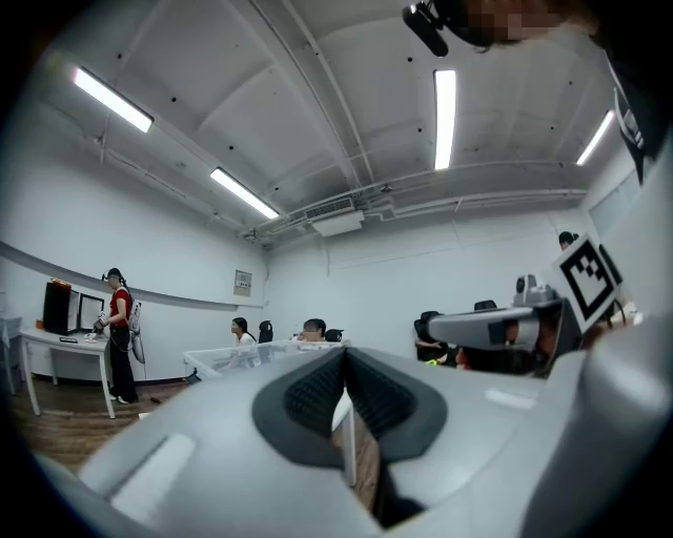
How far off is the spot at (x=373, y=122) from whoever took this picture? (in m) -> 1.676
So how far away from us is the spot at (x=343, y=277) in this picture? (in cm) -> 315.4
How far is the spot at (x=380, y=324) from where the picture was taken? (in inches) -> 106.1
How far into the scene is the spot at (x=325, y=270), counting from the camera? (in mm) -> 3333
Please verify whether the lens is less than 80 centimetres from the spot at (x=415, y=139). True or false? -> False
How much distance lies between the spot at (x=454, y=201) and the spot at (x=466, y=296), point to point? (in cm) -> 162.5
